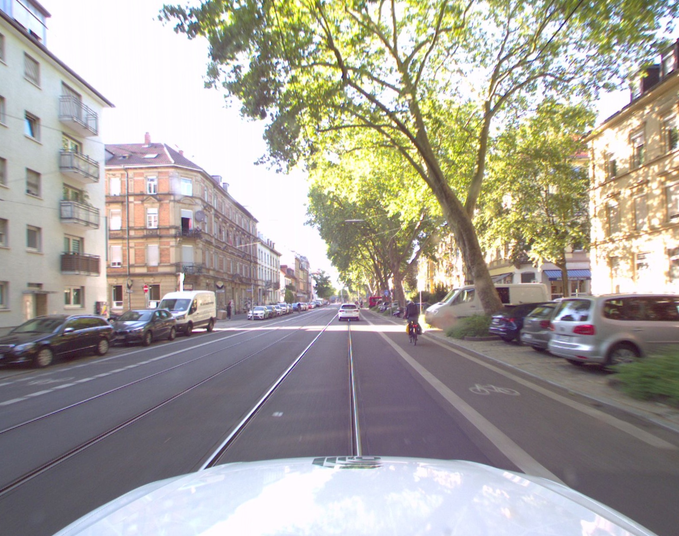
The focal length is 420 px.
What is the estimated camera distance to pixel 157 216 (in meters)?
41.4

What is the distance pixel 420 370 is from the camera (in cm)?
943

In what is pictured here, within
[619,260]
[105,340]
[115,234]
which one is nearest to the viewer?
[105,340]

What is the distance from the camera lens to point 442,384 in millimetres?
7894

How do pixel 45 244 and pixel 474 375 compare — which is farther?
pixel 45 244

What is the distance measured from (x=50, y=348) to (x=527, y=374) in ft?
42.6

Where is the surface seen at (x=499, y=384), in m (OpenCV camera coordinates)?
(3.12, 2.24, 7.98)

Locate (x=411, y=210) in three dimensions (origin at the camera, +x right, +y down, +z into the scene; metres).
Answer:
(5.01, -3.82, 29.21)

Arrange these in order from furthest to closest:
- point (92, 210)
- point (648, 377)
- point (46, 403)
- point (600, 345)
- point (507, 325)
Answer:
1. point (92, 210)
2. point (507, 325)
3. point (600, 345)
4. point (46, 403)
5. point (648, 377)

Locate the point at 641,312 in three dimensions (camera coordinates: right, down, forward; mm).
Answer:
(6049, 897, 8310)

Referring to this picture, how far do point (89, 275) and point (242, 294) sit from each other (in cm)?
3733

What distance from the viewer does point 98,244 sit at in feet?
84.0

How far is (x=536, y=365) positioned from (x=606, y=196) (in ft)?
73.9

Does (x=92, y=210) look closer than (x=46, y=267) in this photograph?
No

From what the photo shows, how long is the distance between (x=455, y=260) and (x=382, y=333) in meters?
47.8

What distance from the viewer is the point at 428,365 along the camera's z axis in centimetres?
1029

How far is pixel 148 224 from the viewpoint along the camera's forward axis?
4170 centimetres

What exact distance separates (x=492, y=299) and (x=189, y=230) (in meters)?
38.0

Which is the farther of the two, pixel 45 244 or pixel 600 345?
pixel 45 244

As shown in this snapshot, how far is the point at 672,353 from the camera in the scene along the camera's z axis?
6598mm

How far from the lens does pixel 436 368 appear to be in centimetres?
978

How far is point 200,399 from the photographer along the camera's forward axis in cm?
670

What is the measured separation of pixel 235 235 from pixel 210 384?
50.8m
